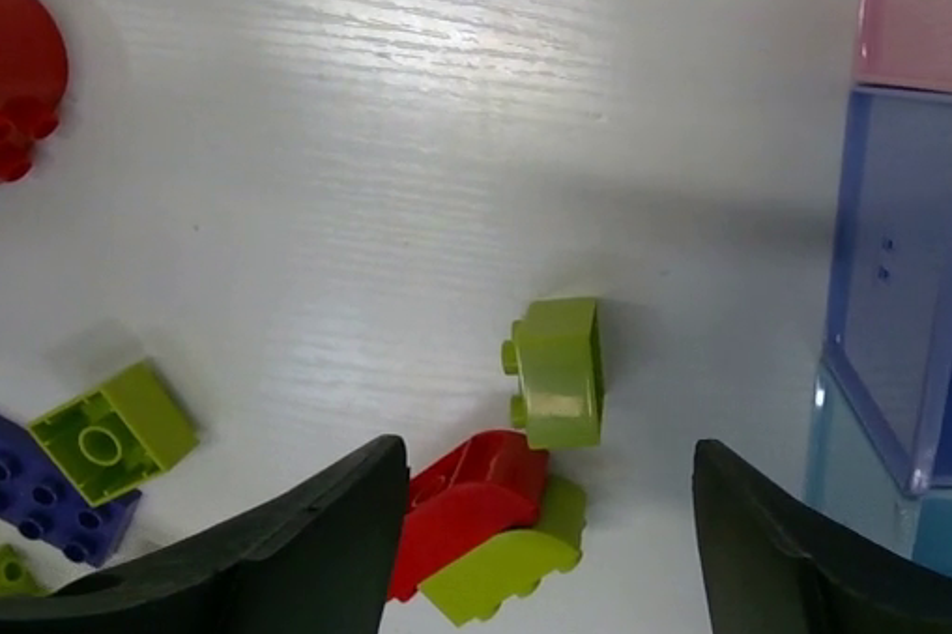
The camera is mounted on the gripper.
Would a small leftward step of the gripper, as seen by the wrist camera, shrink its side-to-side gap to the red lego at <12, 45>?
yes
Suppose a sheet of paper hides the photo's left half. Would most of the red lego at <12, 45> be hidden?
yes
